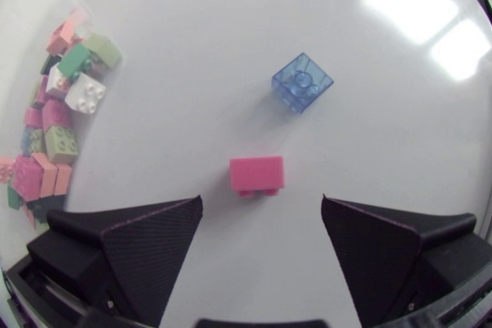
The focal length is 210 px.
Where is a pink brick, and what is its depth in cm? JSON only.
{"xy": [257, 173], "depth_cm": 11.9}
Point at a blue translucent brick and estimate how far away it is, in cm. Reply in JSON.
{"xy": [302, 82], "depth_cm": 13.5}
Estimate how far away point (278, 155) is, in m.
0.151
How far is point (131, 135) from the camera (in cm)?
15.3
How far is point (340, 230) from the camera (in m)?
0.088
